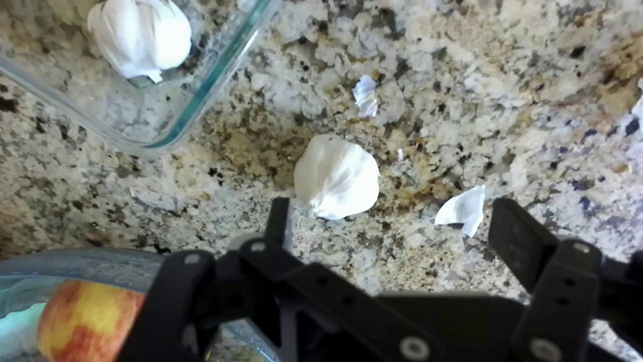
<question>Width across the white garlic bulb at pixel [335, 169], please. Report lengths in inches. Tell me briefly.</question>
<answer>Maybe 2.3 in.</answer>
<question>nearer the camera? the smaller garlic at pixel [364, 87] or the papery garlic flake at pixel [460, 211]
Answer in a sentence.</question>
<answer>The closer one is the smaller garlic.</answer>
